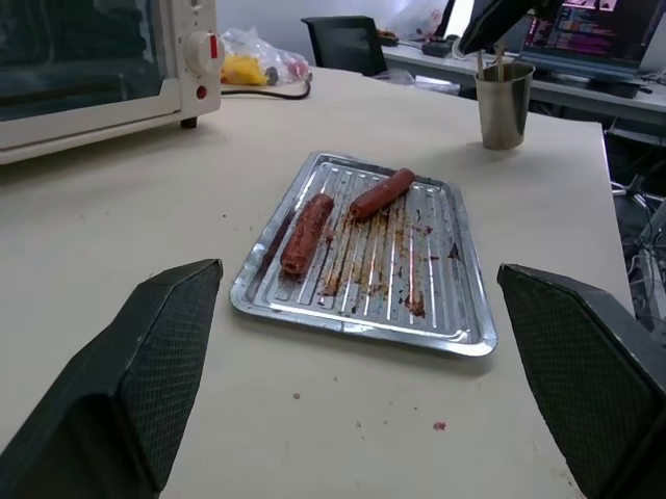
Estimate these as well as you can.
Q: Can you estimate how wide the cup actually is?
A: around 5.7cm
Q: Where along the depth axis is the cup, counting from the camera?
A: around 47.7cm
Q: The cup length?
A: around 10.0cm
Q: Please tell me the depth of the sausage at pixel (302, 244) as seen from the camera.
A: around 25.9cm
